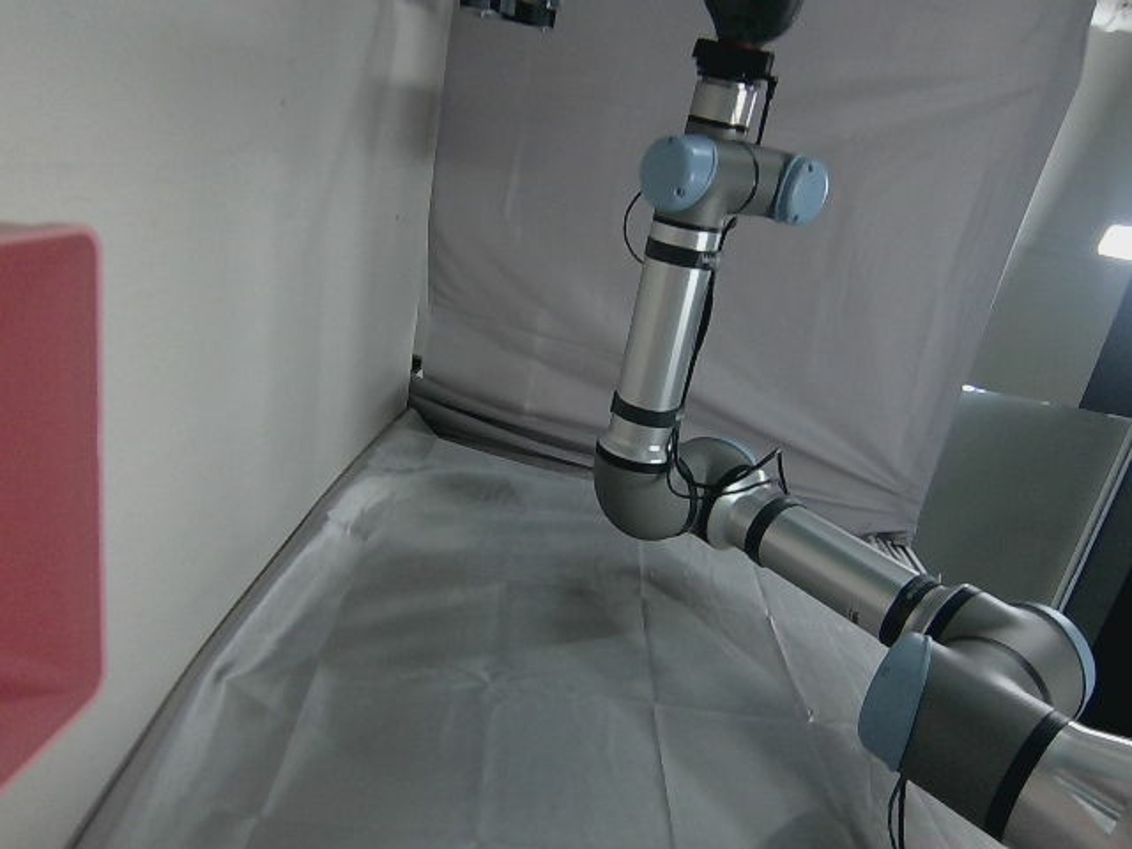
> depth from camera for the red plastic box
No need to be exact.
About 38 cm from the camera.
